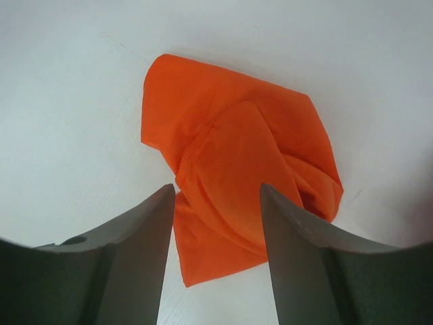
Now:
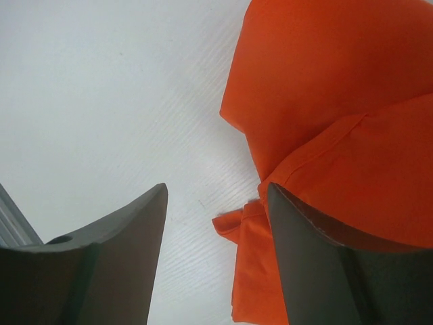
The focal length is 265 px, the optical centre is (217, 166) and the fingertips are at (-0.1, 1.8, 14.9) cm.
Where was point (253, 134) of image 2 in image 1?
[163, 147]
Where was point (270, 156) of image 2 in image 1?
[175, 158]
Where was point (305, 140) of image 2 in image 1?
[190, 144]
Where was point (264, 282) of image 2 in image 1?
[197, 245]
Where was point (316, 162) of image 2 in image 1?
[198, 153]
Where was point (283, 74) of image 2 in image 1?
[170, 110]
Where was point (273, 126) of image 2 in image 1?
[172, 140]
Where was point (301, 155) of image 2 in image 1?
[190, 153]
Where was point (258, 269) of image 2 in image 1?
[190, 237]
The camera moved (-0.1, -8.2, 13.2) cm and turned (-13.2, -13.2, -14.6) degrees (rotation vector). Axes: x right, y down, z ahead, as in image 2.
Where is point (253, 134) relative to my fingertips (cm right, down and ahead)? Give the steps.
Same point in image 1: (163, 147)
Lens distortion: small
Without the rotation = (163, 147) rotated by (13.2, 13.2, 14.6) degrees = (238, 79)
Parallax in y = 79 − 134 = -55 px
Pixels from centre = 79 − 166 = -87 px
Depth = (focal length × move down − pixels from centre × move ahead) / parallax = (265 × (-8.2) − (-87) × 13.2) / (-55) = (-2173 − (-1148.4)) / (-55) = -1024.6 / (-55) = 18.6 cm
Right of the camera = (x − centre x) × depth / focal length = (253 − 217) × 18.6 / 265 = 2.5 cm
Down from the camera = (y − centre y) × depth / focal length = (134 − 166) × 18.6 / 265 = -2.2 cm
From the fingertips = (right, down, depth) − fingertips = (2.5, -2.2, 18.6) − (-0.1, 1.8, 14.9) = (2.6, -4.0, 3.7) cm
Would closing now pinch that exact spot? no
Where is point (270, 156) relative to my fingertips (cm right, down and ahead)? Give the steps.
Same point in image 1: (175, 158)
Lens distortion: small
Without the rotation = (175, 158) rotated by (13.2, 13.2, 14.6) degrees = (247, 93)
Parallax in y = 93 − 156 = -63 px
Pixels from centre = 93 − 166 = -73 px
Depth = (focal length × move down − pixels from centre × move ahead) / parallax = (265 × (-8.2) − (-73) × 13.2) / (-63) = (-2173 − (-963.6)) / (-63) = -1209.4 / (-63) = 19.2 cm
Right of the camera = (x − centre x) × depth / focal length = (270 − 217) × 19.2 / 265 = 3.8 cm
Down from the camera = (y − centre y) × depth / focal length = (156 − 166) × 19.2 / 265 = -0.7 cm
From the fingertips = (right, down, depth) − fingertips = (3.8, -0.7, 19.2) − (-0.1, 1.8, 14.9) = (3.9, -2.5, 4.3) cm
Would closing now pinch that exact spot? no
